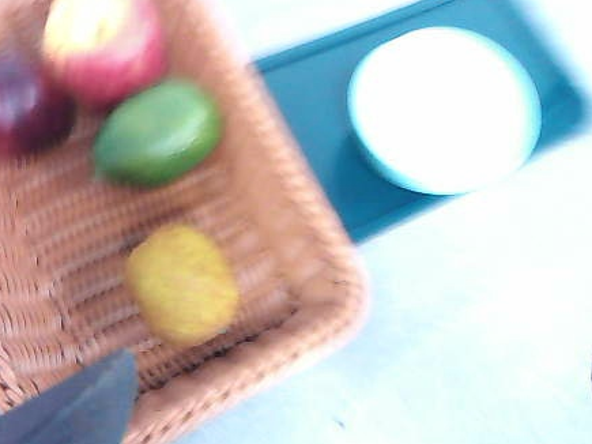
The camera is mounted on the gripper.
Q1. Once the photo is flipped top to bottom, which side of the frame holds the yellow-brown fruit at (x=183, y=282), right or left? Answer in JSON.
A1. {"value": "left"}

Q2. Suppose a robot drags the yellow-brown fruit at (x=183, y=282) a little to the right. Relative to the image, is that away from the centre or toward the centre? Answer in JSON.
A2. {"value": "toward the centre"}

